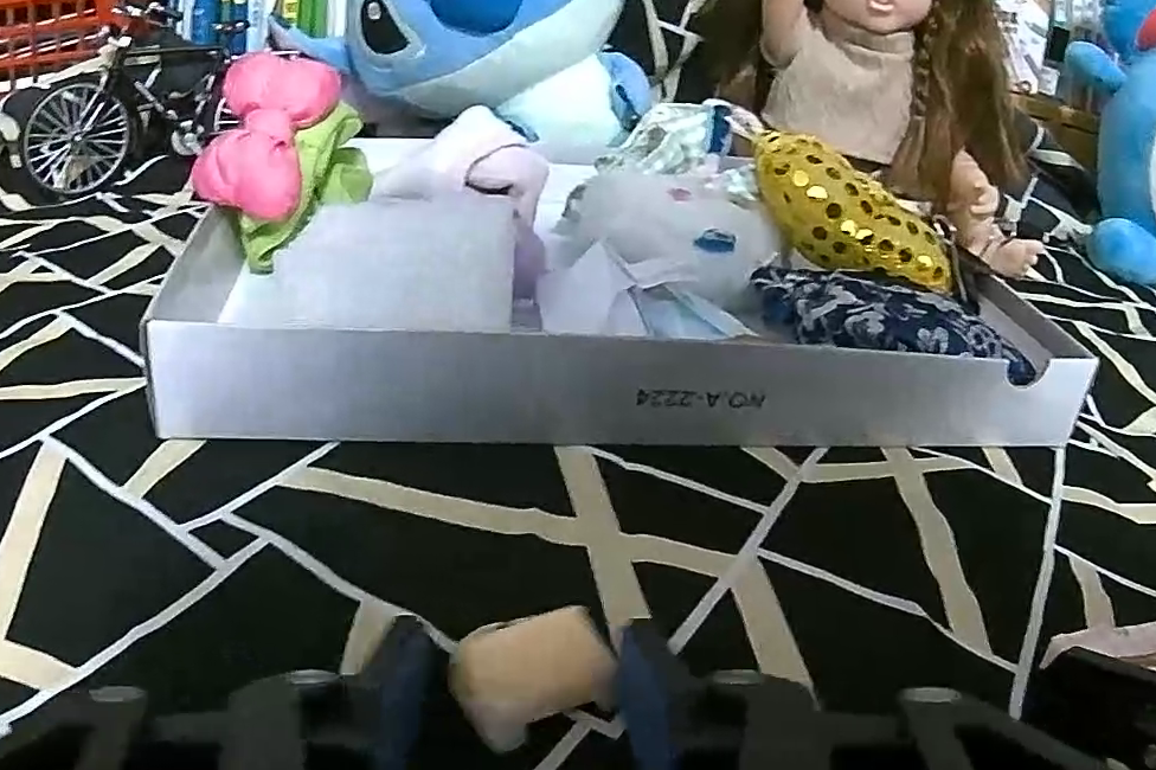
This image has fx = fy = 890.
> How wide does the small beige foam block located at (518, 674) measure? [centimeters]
Roughly 2 centimetres
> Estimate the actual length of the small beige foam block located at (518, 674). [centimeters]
Roughly 3 centimetres
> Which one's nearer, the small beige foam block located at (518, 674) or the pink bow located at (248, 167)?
The small beige foam block
